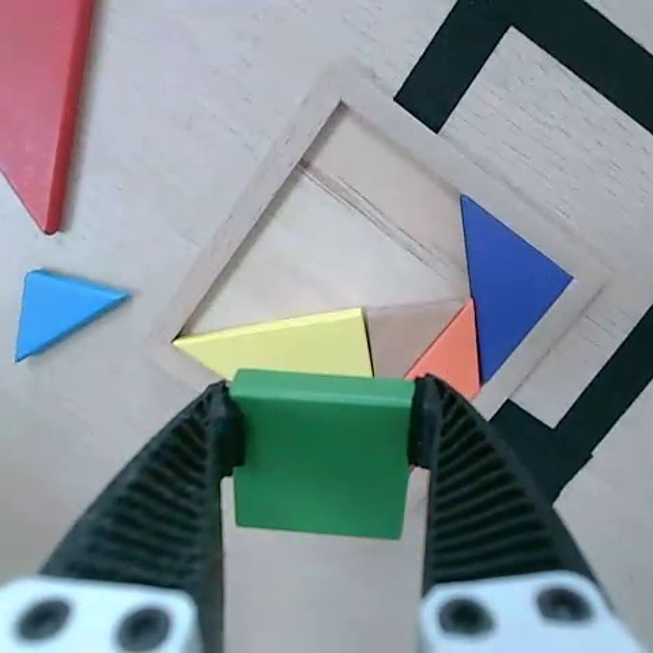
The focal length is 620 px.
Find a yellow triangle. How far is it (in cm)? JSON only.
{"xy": [286, 342], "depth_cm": 21.7}
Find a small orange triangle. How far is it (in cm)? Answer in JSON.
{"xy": [449, 357], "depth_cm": 21.8}
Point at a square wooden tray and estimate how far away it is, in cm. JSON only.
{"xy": [253, 204], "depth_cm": 20.8}
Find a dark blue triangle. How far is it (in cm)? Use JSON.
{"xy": [509, 279], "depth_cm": 21.3}
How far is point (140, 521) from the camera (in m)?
0.092
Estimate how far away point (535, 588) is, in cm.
7.8
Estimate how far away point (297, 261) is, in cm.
21.6
